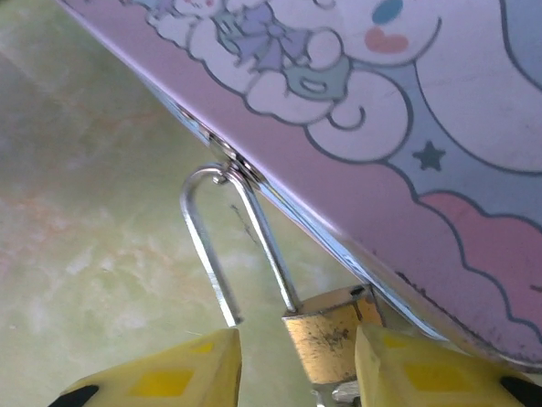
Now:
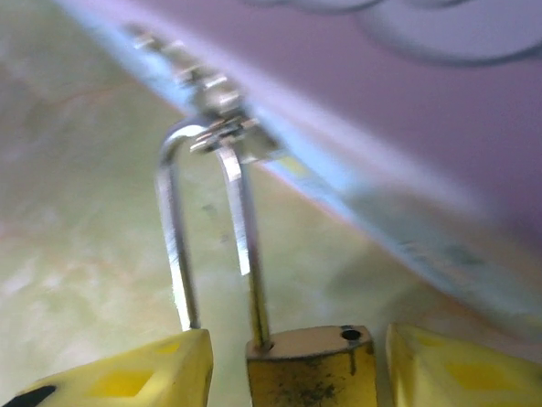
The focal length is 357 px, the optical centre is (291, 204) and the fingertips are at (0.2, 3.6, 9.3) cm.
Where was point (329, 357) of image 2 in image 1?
[338, 309]
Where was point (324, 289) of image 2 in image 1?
[321, 267]
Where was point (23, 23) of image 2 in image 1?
[80, 58]
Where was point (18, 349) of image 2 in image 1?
[80, 316]
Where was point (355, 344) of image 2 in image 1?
[356, 297]
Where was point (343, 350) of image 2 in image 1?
[348, 303]
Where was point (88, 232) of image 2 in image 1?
[135, 226]
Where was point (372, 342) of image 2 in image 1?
[369, 295]
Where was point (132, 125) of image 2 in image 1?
[171, 143]
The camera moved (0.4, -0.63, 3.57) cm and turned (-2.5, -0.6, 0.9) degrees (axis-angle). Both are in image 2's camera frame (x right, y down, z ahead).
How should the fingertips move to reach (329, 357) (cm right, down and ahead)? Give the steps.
Same point in image 1: (338, 309)
Lens distortion: small
Corrected for the turn = (338, 309) rotated by (2.5, 0.6, -0.9) degrees = (343, 292)
Parallax in y = 292 - 357 = -65 px
Pixels from centre = 292 - 204 = 88 px
Depth = (focal length * move down - pixels from centre * move ahead) / parallax = (357 * (-0.63) - 88 * 3.57) / (-65) = (-224.91 - 314.16) / (-65) = -539.07 / (-65) = 8.3 cm
Right of the camera = (x - centre x) * depth / focal length = (329 - 291) * 8.3 / 357 = 0.9 cm
Down from the camera = (y - centre y) * depth / focal length = (357 - 204) * 8.3 / 357 = 3.6 cm
Offset = (right, down, depth) - fingertips = (0.9, 3.6, 8.3) - (0.2, 3.6, 9.3) = (0.7, 0.0, -1.0) cm
Between the fingers? yes
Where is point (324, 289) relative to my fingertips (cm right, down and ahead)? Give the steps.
Same point in image 1: (321, 267)
Lens distortion: small
Corrected for the turn = (321, 267) rotated by (2.5, 0.6, -0.9) degrees = (325, 251)
Parallax in y = 251 - 289 = -38 px
Pixels from centre = 251 - 204 = 47 px
Depth = (focal length * move down - pixels from centre * move ahead) / parallax = (357 * (-0.63) - 47 * 3.57) / (-38) = (-224.91 - 167.79) / (-38) = -392.7 / (-38) = 10.3 cm
Right of the camera = (x - centre x) * depth / focal length = (324 - 291) * 10.3 / 357 = 1.0 cm
Down from the camera = (y - centre y) * depth / focal length = (289 - 204) * 10.3 / 357 = 2.5 cm
Offset = (right, down, depth) - fingertips = (1.0, 2.5, 10.3) - (0.2, 3.6, 9.3) = (0.8, -1.1, 1.0) cm
Between the fingers? maybe
